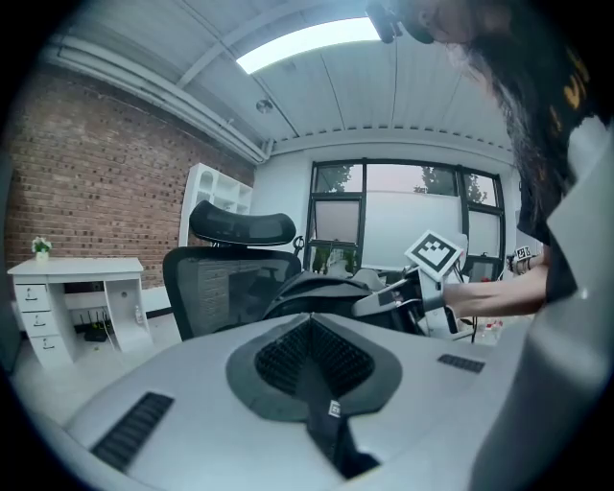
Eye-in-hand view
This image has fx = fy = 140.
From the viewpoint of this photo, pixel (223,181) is 180 cm away.
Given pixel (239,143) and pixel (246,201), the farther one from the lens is pixel (246,201).
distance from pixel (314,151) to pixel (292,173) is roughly 52 cm
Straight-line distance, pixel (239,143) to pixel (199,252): 217 cm.
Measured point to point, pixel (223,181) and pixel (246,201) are 52 cm apart.
